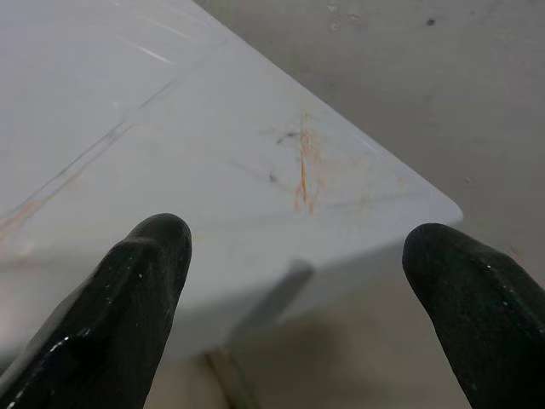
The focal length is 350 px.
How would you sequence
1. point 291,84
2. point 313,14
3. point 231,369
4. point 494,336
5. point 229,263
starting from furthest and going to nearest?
point 231,369 → point 313,14 → point 291,84 → point 229,263 → point 494,336

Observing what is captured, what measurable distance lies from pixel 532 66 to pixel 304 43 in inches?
11.75

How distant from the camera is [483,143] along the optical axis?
0.365m

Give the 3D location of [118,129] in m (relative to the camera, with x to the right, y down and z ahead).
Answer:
(-0.089, -0.042, 0.197)

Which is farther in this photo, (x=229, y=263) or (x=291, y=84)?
(x=291, y=84)

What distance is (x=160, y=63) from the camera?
30.1 centimetres

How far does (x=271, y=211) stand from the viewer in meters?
0.185

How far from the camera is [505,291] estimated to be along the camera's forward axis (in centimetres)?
6.5

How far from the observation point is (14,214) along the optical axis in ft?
0.422

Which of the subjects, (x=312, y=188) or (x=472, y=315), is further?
(x=312, y=188)

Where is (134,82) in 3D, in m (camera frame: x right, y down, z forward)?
(-0.103, -0.089, 0.254)

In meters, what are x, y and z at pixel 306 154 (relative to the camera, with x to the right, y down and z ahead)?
(0.022, -0.036, 0.255)

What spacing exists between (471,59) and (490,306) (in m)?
0.377

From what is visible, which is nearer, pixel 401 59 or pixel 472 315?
pixel 472 315

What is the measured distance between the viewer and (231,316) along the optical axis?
0.143 metres

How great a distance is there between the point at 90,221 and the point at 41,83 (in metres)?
0.130

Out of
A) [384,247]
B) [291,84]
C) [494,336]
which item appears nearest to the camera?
[494,336]

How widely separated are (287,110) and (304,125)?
0.026 meters

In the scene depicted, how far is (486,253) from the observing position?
75 mm

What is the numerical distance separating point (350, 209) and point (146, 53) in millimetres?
232

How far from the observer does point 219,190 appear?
0.605 ft

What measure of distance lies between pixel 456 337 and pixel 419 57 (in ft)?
1.312

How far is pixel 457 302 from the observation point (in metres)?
0.078
